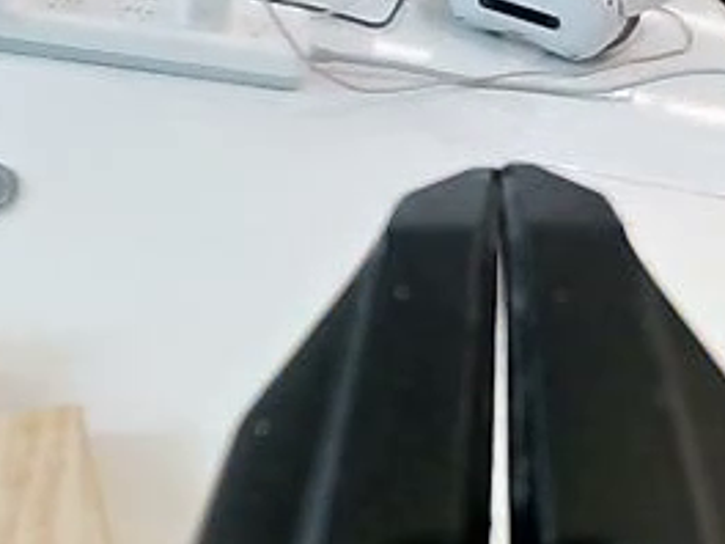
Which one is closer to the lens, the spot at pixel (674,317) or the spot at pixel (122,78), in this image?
spot at pixel (674,317)

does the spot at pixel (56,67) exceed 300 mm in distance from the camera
yes

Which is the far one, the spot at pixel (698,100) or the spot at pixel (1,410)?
spot at pixel (698,100)

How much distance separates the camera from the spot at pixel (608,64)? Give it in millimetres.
686

